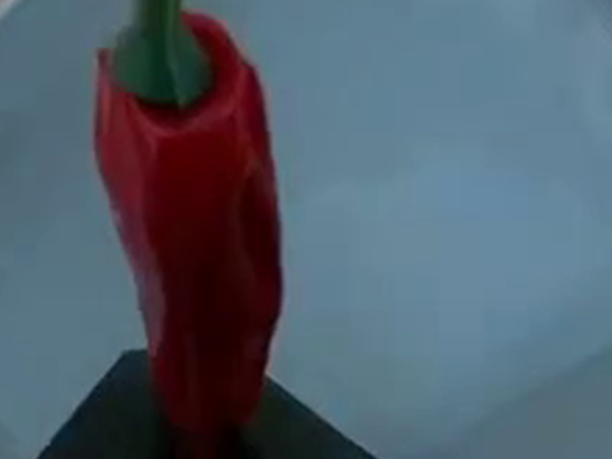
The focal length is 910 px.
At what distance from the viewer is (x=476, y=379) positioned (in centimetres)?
22.2

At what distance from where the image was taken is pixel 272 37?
8.01 inches

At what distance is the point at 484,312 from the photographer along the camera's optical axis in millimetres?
218

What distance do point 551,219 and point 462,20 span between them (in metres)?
0.047

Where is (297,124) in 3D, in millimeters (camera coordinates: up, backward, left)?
(23, -208, 3)

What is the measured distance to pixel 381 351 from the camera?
0.221 meters

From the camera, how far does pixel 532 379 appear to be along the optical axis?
22.2 centimetres

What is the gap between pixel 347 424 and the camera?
0.741 feet

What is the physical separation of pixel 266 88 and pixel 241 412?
0.426 feet

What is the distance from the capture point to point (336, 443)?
8.1 centimetres

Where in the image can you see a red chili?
[197,208]

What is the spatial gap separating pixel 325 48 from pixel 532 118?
1.79 inches

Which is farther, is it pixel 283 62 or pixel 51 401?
pixel 51 401

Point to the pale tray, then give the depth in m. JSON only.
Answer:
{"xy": [501, 149], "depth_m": 0.209}

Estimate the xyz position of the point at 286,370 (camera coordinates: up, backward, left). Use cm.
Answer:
(-3.4, -22.3, 0.5)

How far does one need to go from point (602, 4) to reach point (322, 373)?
9.9 cm

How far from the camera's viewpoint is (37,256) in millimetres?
216
